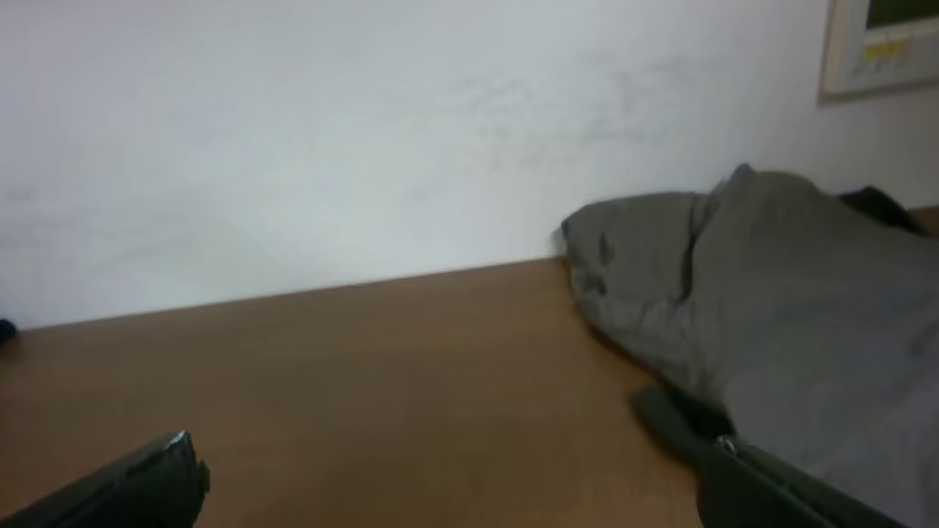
From the wrist camera view, how far is the fabric at [818, 333] from the fingertips (mm)? Answer: 357 millimetres.
